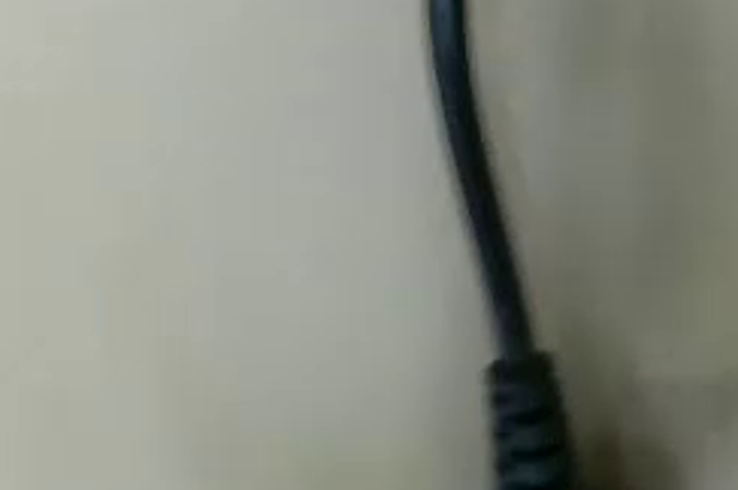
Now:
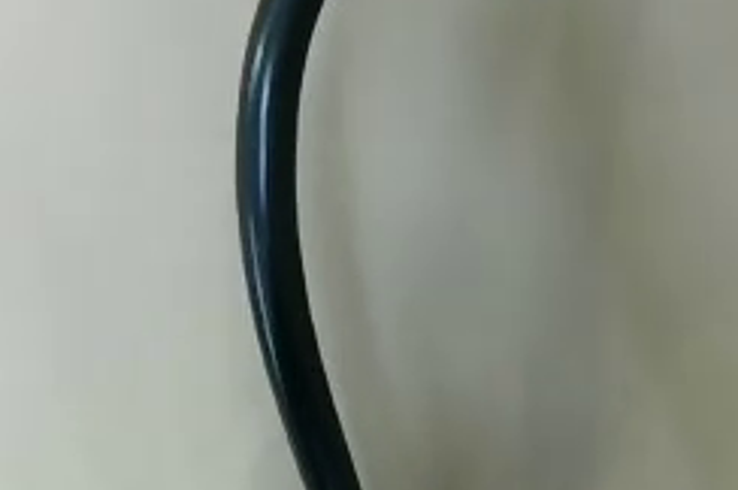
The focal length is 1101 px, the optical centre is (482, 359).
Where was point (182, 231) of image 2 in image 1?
[370, 68]
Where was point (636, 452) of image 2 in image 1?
[724, 238]
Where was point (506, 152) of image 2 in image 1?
[619, 4]
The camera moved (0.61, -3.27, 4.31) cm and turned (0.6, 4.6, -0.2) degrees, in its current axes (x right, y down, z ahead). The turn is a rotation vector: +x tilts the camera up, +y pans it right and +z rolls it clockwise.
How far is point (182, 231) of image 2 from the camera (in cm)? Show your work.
Same point in image 1: (370, 68)
Lens distortion: too large to triangulate
Depth by eye ≈ 14.9 cm
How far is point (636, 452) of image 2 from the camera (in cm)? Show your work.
Same point in image 1: (724, 238)
Lens distortion: small
With the camera's turn undone = (724, 238) rotated by (-0.6, -4.6, 0.2) degrees = (633, 252)
Parallax in y = 252 − 452 = -200 px
Pixels from centre = 252 − 359 = -107 px
Depth = (focal length × move down − pixels from centre × move ahead) / parallax = (1101 × (-3.27) − (-107) × 4.31) / (-200) = (-3600.27 − (-461.17)) / (-200) = -3139.1 / (-200) = 15.7 cm
